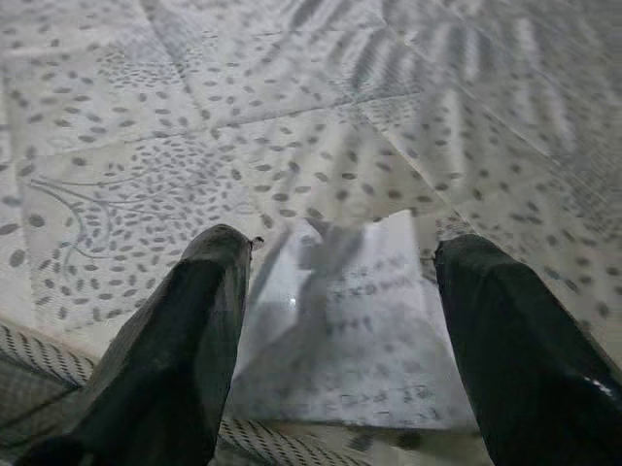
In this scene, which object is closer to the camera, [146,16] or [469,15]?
[146,16]

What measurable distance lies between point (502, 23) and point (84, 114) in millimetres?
392

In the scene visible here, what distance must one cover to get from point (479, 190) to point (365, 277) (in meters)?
0.12

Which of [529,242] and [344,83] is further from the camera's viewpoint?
[344,83]

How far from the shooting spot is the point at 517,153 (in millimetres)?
252

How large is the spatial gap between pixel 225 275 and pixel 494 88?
0.993ft

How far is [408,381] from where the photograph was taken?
0.429 feet

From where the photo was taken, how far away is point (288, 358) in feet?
0.46

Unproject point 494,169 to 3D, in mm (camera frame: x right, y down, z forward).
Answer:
(111, -37, 238)

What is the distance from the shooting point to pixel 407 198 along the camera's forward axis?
21.1 cm

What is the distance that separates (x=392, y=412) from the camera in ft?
0.42

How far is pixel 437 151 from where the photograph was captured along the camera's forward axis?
0.791 feet

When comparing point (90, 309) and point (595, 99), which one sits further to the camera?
point (595, 99)

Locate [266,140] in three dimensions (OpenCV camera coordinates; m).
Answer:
(-0.025, -0.051, 0.226)

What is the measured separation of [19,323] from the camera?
14.2cm

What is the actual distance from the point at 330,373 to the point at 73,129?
18.5 centimetres

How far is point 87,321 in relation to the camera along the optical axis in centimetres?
14.6
